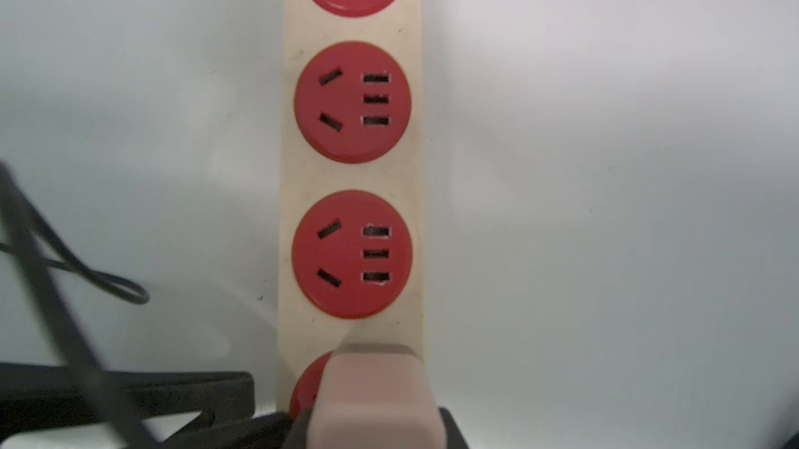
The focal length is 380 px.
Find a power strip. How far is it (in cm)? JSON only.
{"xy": [353, 24], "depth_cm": 12.4}
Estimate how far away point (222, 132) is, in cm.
14.9
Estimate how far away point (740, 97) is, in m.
0.156
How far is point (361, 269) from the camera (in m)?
0.117
